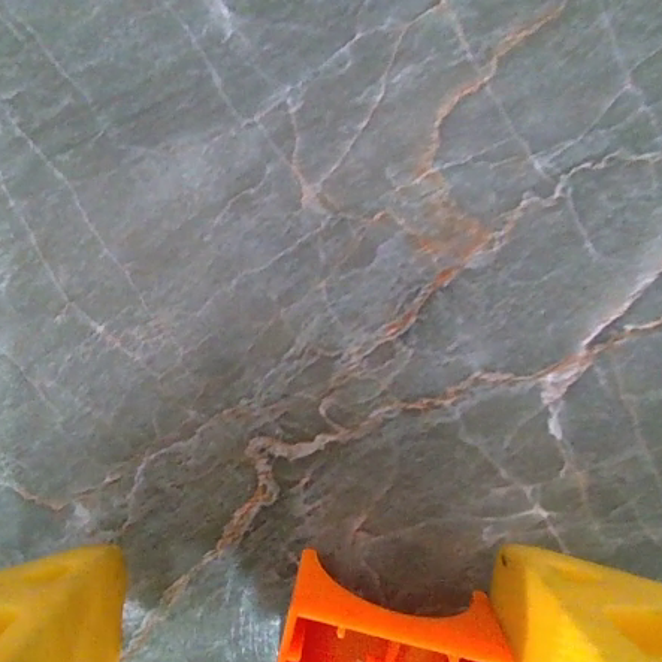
What do the fingertips have to move, sideways, up/down and forward/back, to reach the orange arch near (389,658)? Use mm. Answer: Right: 12 millimetres, then down: 5 millimetres, then back: 11 millimetres.
